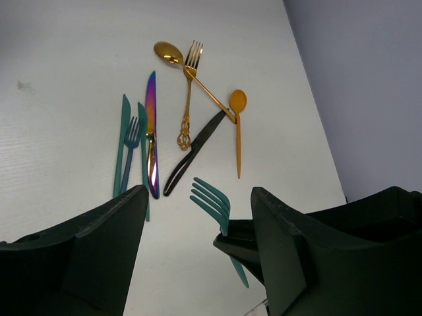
**Question:** Would a 12 cm advance of the TCP along its approach vector fall short of the utensils at 152,131?
**Answer:** Yes

**Question:** How far left or right should I steer the arm to line up with the utensils at 152,131 (cm)? Digits only. Count right as positive.
**Answer:** -8.6

